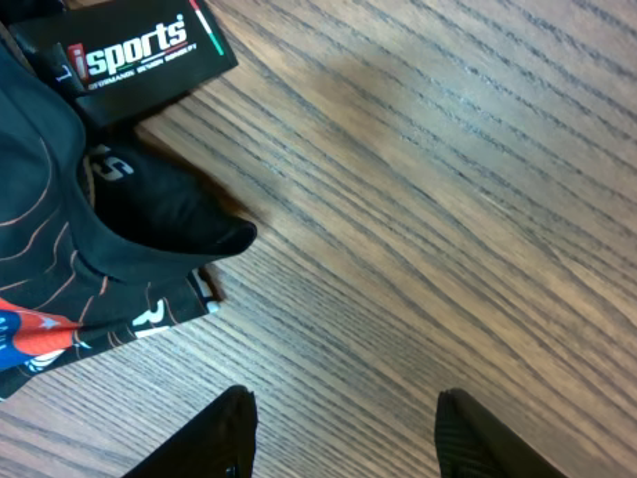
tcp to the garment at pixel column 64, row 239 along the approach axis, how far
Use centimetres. 6 cm
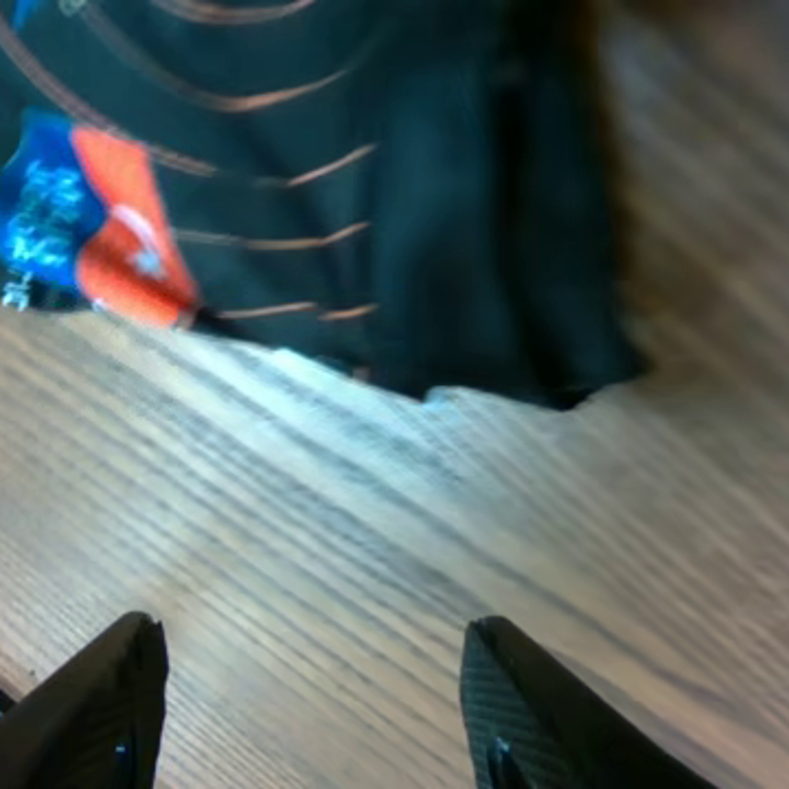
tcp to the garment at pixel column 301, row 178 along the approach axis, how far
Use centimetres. 3 cm
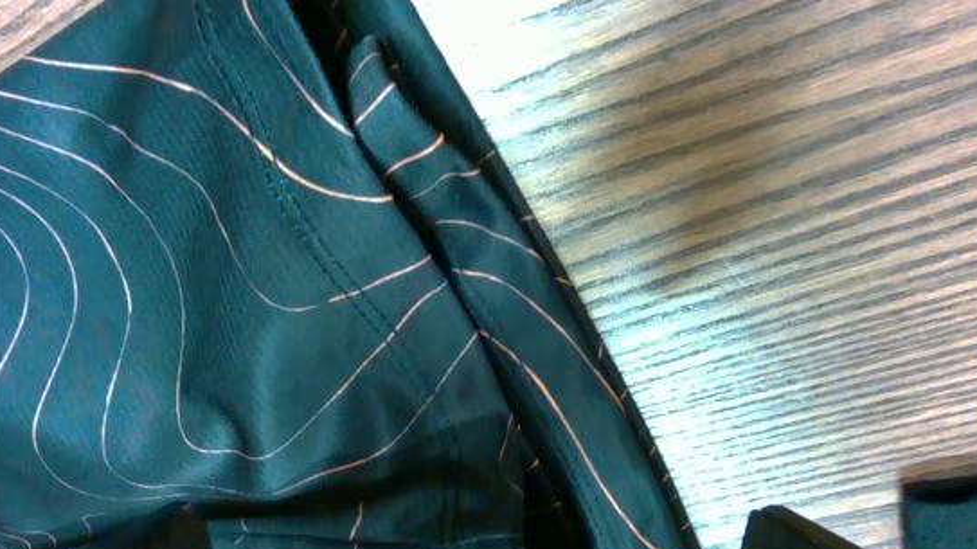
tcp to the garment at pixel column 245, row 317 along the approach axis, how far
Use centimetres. 6 cm
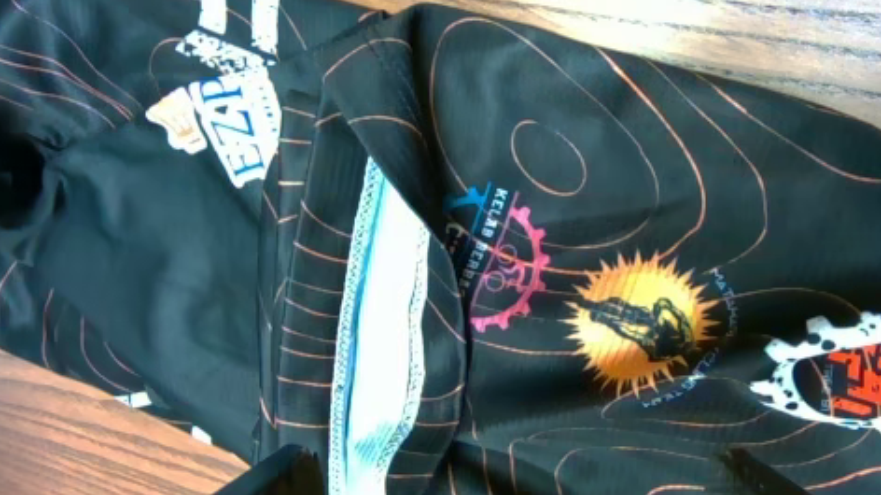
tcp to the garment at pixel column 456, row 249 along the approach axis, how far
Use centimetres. 10 cm
